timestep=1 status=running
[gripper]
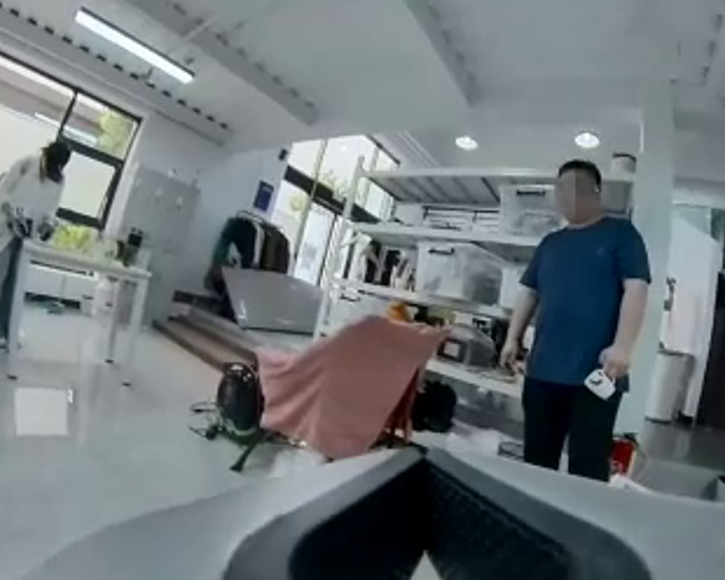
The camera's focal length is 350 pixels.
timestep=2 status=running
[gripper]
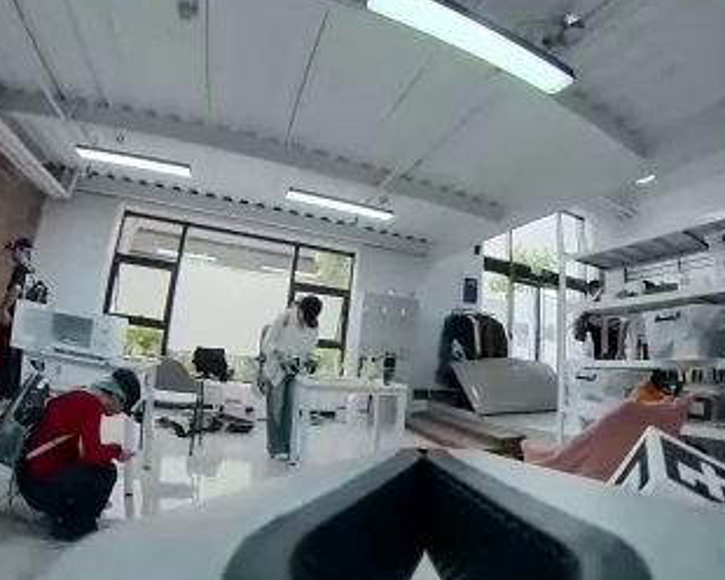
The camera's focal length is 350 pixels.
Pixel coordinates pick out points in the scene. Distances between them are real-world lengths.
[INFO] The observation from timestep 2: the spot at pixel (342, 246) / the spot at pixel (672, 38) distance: 475 cm
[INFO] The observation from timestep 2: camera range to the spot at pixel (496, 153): 293 cm
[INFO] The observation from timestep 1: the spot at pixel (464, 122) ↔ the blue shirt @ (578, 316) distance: 220 cm
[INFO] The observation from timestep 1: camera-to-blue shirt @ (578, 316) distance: 125 cm
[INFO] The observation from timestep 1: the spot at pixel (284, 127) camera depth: 418 cm
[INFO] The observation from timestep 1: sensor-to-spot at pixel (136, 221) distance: 388 cm
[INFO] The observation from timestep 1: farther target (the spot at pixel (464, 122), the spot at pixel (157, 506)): the spot at pixel (464, 122)
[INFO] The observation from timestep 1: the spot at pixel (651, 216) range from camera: 172 cm
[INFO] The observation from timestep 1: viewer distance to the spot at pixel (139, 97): 381 cm
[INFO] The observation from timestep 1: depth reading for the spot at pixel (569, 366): 127 cm
